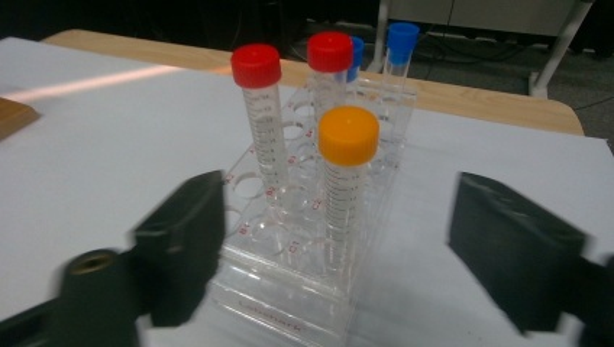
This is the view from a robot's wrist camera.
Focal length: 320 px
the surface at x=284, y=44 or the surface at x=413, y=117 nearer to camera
surface at x=413, y=117

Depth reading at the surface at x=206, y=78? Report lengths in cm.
38.2

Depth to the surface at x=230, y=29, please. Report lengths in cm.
147.2

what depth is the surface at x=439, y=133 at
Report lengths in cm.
29.0

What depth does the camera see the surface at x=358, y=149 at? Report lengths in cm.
10.3

